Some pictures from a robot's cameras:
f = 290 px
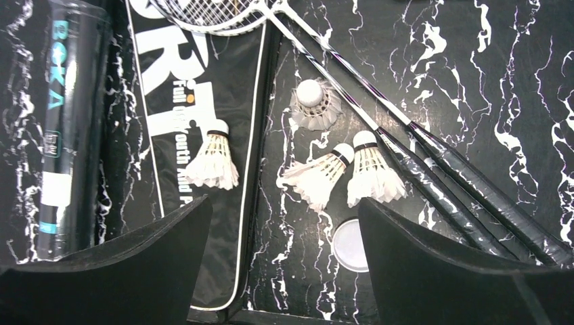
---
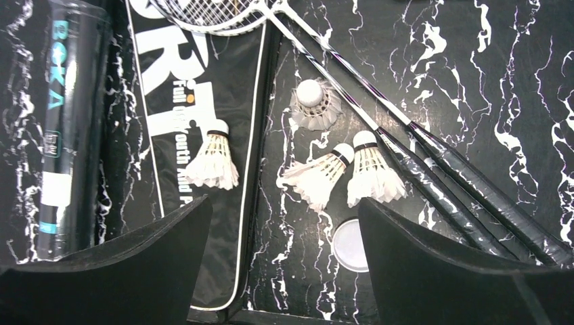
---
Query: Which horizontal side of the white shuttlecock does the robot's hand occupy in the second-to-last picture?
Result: left
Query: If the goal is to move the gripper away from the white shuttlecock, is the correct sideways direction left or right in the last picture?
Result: left
